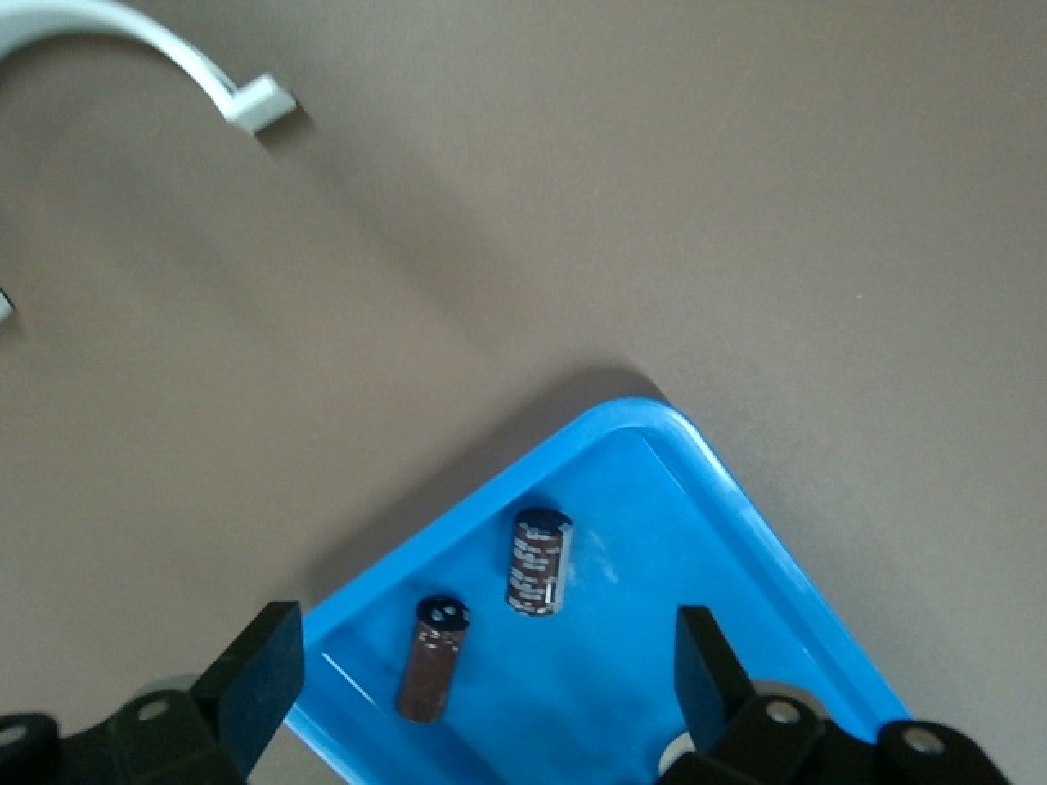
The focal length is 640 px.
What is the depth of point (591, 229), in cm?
29.1
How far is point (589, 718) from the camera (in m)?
0.362
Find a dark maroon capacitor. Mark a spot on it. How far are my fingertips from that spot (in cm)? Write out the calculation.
Where the fingertips would meet: pixel (488, 639), depth ~ 16.4 cm
Dark maroon capacitor: pixel (442, 617), depth ~ 32.4 cm
Forward = object depth - fingertip depth = 32.4 - 16.4 = 16.0 cm
Right of the fingertips ~ -3.4 cm
Down from the fingertips ~ 4.9 cm
Straight-line distance = sqrt(forward**2 + right**2 + down**2) = sqrt(16.0**2 + (-3.4)**2 + 4.9**2) = 17.1 cm
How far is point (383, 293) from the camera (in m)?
0.300
